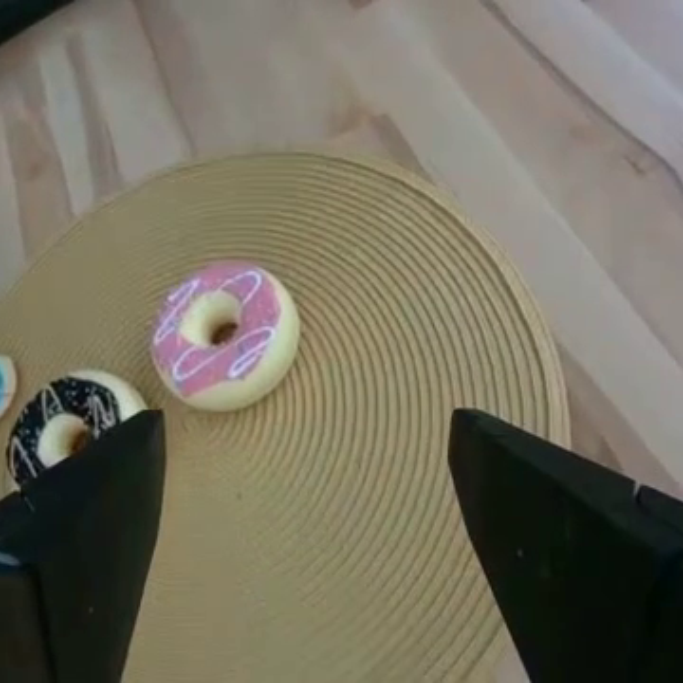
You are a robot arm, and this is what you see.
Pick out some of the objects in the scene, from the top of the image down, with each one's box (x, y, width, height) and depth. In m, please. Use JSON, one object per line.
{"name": "pink frosted donut", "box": [152, 262, 148, 150], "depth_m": 0.341}
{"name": "black frosted donut", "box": [8, 370, 136, 116], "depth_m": 0.332}

